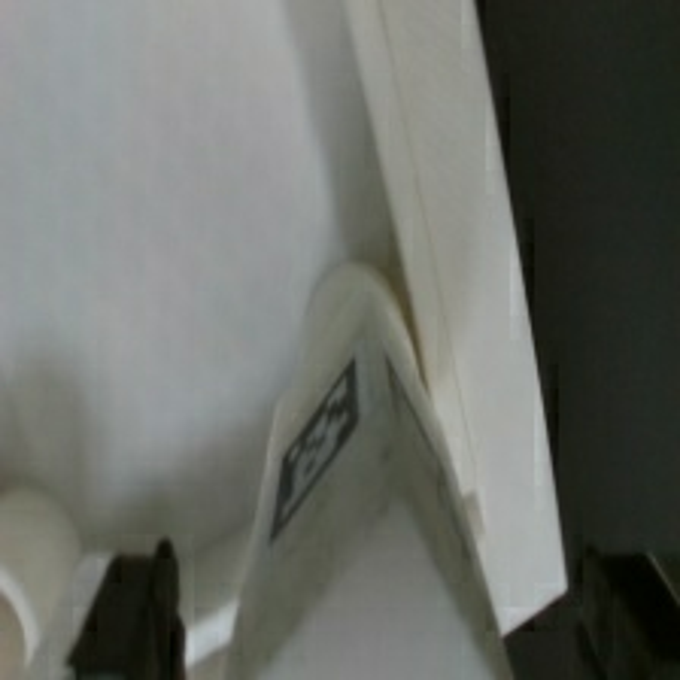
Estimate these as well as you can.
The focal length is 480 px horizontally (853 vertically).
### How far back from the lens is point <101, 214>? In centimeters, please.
14.3 cm.

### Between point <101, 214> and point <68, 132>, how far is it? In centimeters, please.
1.5 cm.

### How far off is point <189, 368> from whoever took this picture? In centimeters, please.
15.1 cm.

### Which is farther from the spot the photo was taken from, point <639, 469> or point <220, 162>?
Point <639, 469>.

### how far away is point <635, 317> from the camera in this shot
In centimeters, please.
15.5 cm.

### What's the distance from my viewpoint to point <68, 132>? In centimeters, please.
13.9 cm.

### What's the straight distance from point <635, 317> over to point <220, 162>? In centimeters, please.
13.4 cm.

